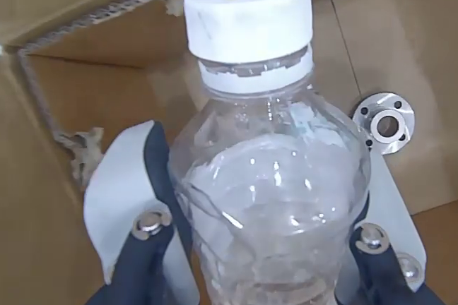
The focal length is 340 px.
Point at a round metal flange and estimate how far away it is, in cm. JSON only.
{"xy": [384, 116], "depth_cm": 30.1}
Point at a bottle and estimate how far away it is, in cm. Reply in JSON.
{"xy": [271, 168], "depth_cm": 9.3}
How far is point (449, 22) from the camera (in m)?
0.298
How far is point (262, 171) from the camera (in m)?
0.093
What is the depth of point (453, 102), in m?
0.307
